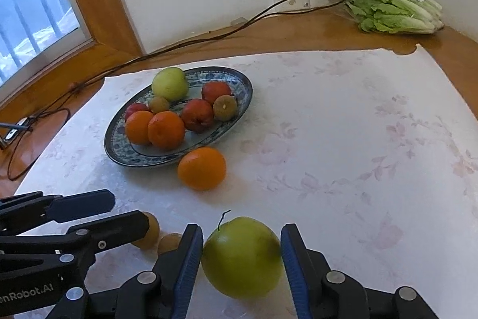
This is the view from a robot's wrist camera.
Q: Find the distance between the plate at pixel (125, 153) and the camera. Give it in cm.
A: 23.8 centimeters
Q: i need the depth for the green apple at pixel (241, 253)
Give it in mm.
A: 111 millimeters
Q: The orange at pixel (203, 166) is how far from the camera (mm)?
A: 180 millimeters
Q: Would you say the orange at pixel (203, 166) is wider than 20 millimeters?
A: yes
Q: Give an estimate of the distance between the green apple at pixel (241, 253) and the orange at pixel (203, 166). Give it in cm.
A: 8.5 centimeters
